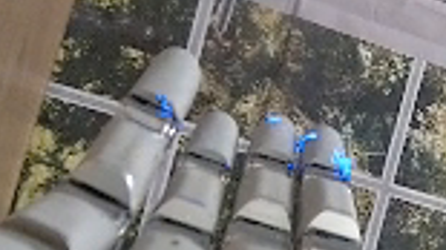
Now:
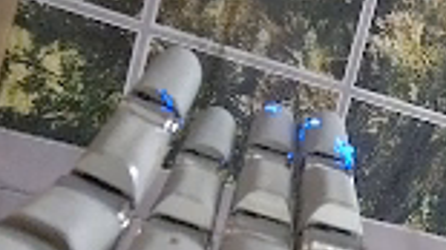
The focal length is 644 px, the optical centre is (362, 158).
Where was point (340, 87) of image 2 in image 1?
[378, 185]
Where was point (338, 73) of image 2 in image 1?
[375, 169]
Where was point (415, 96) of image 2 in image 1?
out of view
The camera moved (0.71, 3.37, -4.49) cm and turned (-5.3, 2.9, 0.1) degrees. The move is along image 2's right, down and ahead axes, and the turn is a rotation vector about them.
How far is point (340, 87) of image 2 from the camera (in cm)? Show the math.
Same point in image 1: (378, 185)
Lens distortion: small, but non-square pixels can throw off triangulation
Depth ≈ 64.5 cm
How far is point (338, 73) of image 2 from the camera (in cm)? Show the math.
Same point in image 1: (375, 169)
Lens distortion: small, but non-square pixels can throw off triangulation
Depth ≈ 64.2 cm
